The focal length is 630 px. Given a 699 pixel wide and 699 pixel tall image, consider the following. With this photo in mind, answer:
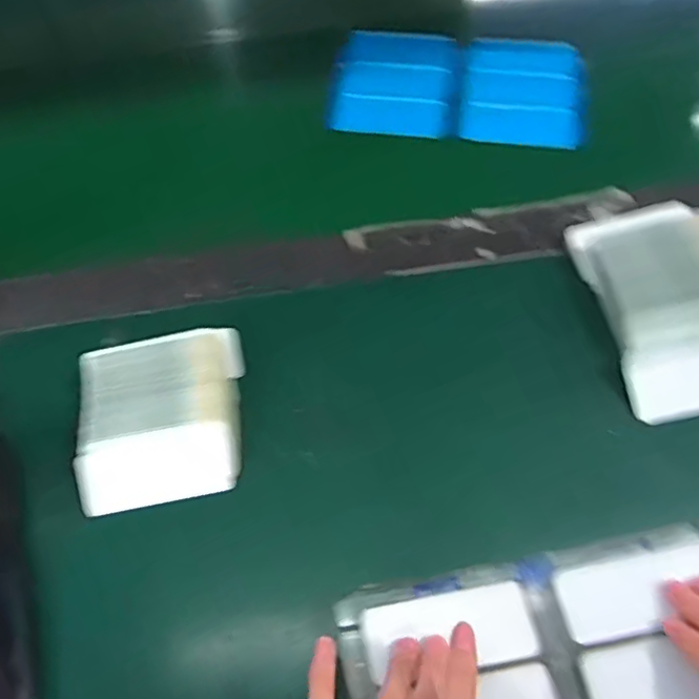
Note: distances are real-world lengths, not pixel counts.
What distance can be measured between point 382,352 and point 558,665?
0.657ft

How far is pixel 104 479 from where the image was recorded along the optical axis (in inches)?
13.75

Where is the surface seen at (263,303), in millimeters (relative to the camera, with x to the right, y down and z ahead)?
(-58, -30, 420)

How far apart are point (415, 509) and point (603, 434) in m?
0.120

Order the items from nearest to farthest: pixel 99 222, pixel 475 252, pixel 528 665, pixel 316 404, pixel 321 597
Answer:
pixel 528 665, pixel 321 597, pixel 316 404, pixel 475 252, pixel 99 222

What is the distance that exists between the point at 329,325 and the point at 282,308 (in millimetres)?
35

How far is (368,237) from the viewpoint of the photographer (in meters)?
0.449

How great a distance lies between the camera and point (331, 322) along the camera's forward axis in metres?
0.410

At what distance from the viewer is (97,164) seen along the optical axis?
0.535 meters

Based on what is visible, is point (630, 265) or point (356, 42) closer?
point (630, 265)

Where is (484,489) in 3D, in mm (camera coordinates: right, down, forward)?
(81, 84, 372)

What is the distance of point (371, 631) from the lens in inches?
11.91

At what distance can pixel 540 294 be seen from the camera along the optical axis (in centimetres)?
41.2

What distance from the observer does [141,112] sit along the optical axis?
1.850ft

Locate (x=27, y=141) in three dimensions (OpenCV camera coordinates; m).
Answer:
(-0.264, -0.169, 0.520)

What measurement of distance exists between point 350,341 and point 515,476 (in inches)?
5.18

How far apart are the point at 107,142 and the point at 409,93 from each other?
25.6 cm

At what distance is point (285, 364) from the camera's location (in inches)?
15.64

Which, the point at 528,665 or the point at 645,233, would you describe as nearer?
the point at 528,665

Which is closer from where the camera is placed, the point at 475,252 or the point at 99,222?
the point at 475,252

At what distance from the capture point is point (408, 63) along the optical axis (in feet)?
1.795

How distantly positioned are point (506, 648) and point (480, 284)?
0.222 m

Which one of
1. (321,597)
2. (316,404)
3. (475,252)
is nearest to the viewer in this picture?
(321,597)
